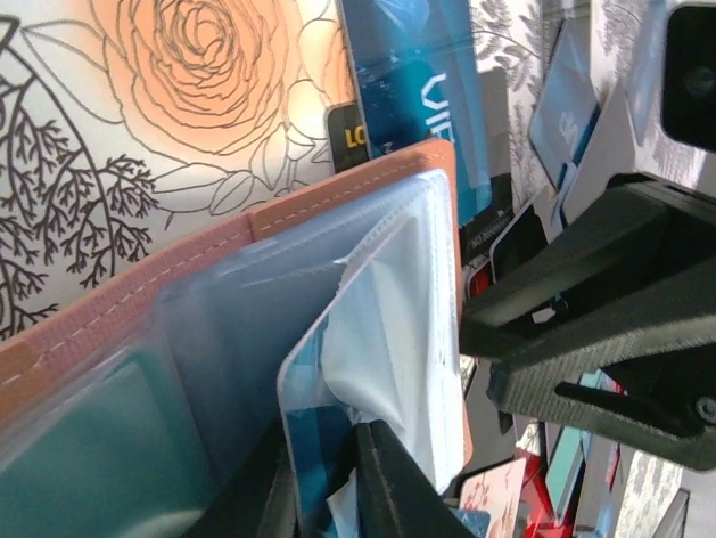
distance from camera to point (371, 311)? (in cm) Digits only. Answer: 10.1
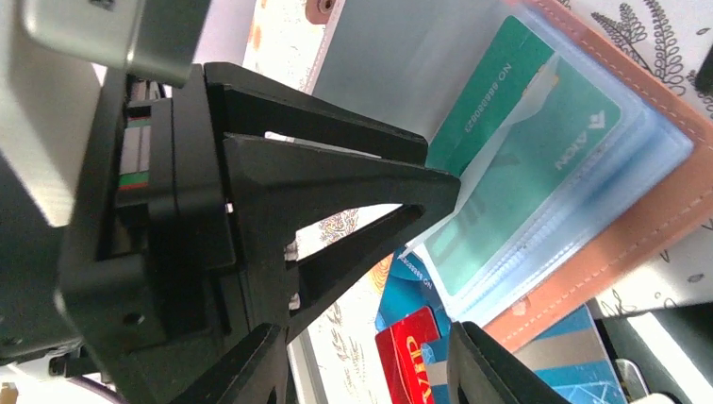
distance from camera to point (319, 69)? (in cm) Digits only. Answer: 13.6
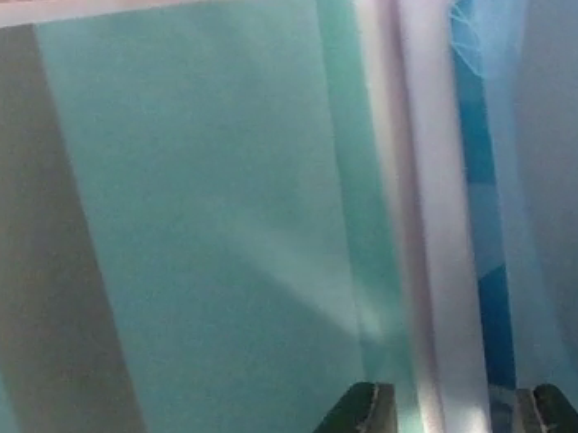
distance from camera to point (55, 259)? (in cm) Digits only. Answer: 9.3
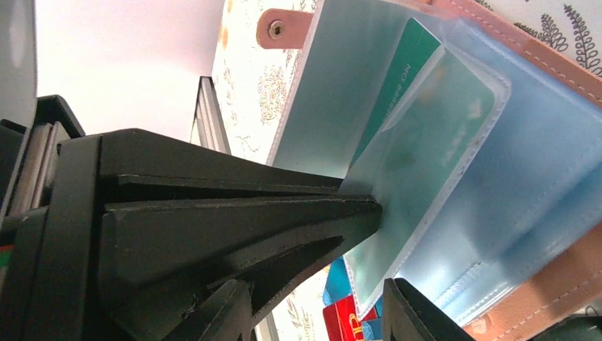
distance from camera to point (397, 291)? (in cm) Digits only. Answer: 8.2
